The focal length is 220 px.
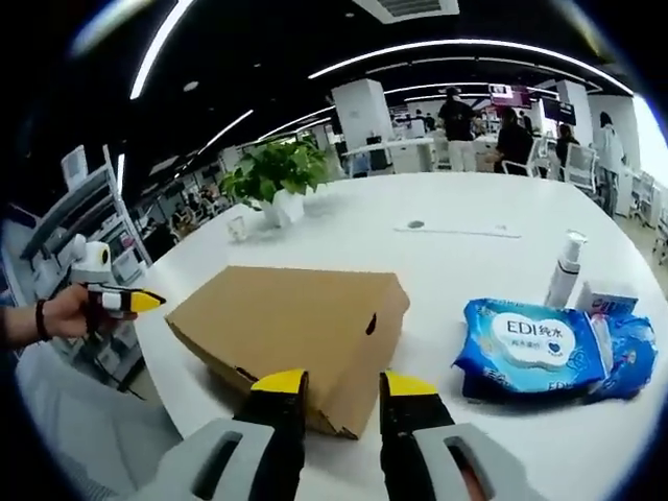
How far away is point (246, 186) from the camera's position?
612mm

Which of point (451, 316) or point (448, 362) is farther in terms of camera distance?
point (451, 316)

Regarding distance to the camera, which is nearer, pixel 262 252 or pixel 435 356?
pixel 435 356

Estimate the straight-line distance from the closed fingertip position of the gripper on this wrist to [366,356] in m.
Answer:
0.04

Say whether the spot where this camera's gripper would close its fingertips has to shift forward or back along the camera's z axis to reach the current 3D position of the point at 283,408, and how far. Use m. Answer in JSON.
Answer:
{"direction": "back", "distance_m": 0.059}

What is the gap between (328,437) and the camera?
174 mm

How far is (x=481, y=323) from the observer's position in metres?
0.19

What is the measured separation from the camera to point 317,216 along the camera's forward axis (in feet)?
2.41

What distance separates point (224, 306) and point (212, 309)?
0.02m

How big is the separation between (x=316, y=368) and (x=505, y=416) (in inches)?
7.49

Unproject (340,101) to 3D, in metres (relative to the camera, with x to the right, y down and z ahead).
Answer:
(-0.054, -4.197, 4.374)

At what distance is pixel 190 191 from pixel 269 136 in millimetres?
2724

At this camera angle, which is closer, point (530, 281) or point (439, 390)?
point (439, 390)

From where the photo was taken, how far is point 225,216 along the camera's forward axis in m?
1.37

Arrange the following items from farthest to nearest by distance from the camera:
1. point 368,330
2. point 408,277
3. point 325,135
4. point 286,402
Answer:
point 325,135 → point 408,277 → point 368,330 → point 286,402

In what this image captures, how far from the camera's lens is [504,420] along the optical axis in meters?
0.13

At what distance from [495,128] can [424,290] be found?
556.8cm

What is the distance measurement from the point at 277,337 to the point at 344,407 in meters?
0.08

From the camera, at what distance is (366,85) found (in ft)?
12.77

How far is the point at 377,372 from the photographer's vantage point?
0.18m

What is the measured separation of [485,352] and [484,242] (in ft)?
0.94

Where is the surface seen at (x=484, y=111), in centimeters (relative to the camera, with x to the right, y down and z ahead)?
(345.7, -385.8, 350.2)

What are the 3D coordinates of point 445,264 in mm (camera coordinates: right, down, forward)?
(175, -8, 351)

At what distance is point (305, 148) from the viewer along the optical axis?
0.64m

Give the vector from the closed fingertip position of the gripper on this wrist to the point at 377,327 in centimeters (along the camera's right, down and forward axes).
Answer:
(1.7, -0.8, 4.7)

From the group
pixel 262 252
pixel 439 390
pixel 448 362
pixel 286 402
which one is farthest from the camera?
pixel 262 252

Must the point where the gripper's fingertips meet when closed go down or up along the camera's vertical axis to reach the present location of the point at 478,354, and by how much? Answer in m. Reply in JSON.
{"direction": "down", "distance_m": 0.020}
